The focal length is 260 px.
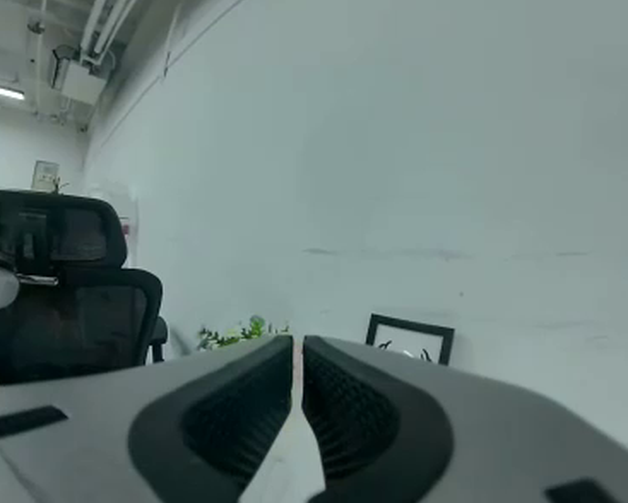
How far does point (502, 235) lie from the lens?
371 mm

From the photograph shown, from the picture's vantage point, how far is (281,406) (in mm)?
105

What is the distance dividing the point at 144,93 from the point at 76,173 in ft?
14.106

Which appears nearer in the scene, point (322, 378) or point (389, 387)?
point (389, 387)

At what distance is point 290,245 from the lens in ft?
2.067

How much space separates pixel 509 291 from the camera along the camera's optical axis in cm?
36.5

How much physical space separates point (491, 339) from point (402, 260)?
0.202 m

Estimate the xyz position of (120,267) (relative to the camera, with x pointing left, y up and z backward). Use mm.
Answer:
(431, -51, -500)

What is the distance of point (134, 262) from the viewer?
1.371 meters

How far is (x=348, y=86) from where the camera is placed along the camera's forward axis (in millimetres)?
530

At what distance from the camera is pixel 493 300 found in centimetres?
38.0

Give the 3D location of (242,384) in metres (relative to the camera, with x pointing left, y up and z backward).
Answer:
(0.022, -0.043, -0.079)

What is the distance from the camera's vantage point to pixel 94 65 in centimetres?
200.4

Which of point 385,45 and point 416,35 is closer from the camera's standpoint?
point 416,35

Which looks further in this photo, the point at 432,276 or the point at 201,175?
the point at 201,175

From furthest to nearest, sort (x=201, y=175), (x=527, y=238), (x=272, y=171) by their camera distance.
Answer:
(x=201, y=175) → (x=272, y=171) → (x=527, y=238)

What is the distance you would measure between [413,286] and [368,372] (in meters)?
0.409

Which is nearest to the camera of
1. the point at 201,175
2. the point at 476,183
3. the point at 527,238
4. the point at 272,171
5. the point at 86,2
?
the point at 527,238

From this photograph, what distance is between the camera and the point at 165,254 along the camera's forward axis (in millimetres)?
1084

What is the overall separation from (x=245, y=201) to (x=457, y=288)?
1.936 ft

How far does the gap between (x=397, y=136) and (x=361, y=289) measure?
314 mm

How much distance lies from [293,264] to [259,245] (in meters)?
0.131

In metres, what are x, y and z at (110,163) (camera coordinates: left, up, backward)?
(2.092, 0.834, -2.091)
